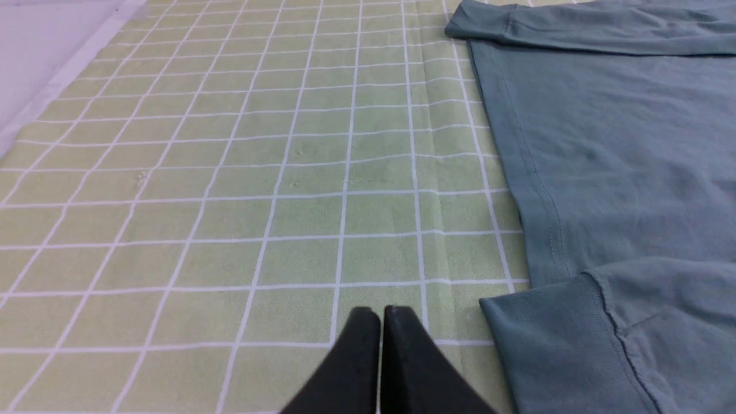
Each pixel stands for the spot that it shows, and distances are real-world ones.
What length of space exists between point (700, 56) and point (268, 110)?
38.1cm

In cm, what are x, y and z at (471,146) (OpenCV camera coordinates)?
(7.3, -4.9, 38.0)

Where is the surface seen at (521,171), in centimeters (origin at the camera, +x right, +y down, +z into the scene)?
(10.2, -2.9, 35.3)

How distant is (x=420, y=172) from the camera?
0.36m

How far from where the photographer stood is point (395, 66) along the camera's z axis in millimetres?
483

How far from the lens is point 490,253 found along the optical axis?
11.76 inches

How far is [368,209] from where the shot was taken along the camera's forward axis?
33.4 cm

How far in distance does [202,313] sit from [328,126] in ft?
0.63

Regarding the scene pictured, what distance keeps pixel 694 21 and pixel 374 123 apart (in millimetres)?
332

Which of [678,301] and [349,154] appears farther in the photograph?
[349,154]

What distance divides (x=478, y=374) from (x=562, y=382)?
0.121 ft

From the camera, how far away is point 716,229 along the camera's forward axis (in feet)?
0.99

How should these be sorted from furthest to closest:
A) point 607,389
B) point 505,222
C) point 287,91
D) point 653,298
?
point 287,91
point 505,222
point 653,298
point 607,389

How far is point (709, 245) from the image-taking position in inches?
11.60

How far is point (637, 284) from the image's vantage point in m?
0.28

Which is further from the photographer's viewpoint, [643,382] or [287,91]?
[287,91]

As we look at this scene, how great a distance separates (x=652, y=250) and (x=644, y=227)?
1.9cm

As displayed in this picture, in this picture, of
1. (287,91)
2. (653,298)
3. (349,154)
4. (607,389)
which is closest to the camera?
(607,389)

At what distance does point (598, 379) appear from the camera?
235 millimetres

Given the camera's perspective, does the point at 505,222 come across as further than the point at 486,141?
No

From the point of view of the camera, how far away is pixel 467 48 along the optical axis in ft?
1.65

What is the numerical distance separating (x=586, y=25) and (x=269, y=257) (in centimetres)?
39.1

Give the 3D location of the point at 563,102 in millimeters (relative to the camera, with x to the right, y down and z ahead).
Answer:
(154, -89, 417)
